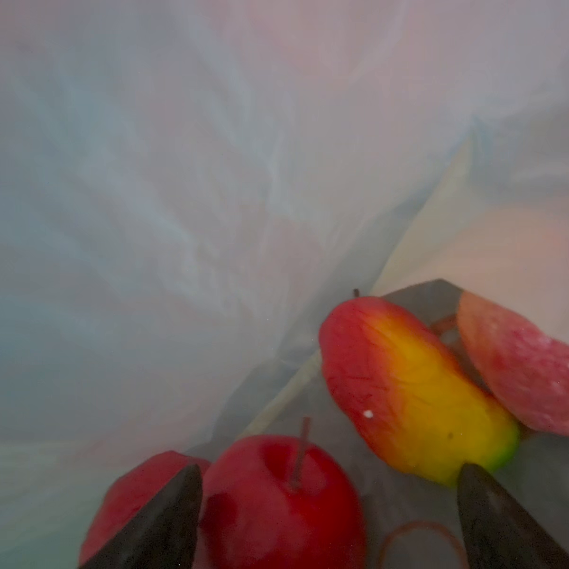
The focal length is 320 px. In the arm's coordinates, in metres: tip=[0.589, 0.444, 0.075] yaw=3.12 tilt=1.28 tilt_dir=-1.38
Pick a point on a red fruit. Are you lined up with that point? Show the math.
Red fruit: at (268, 526)
Where the gripper would land, going straight down: (395, 504)
Offset right in the image ≈ -0.017 m
Offset up in the image ≈ -0.012 m
Image right, in the arm's axes = (cos(yaw), sin(yaw)) = (cos(3.12), sin(3.12)) = (-1.000, 0.022)
Image up, in the arm's axes = (-sin(yaw), cos(yaw)) = (-0.022, -1.000)
Move = offset right × image right + offset up × image up = -0.017 × (-1.000, 0.022) + (-0.012) × (-0.022, -1.000) = (0.017, 0.012) m
Goal = tip + move = (0.589, 0.444) + (0.017, 0.012) = (0.606, 0.456) m
Length of the move = √(0.017² + 0.012²) = 0.021 m
Lined up (within 0.02 m)? 0.021 ≥ 0.02, so no
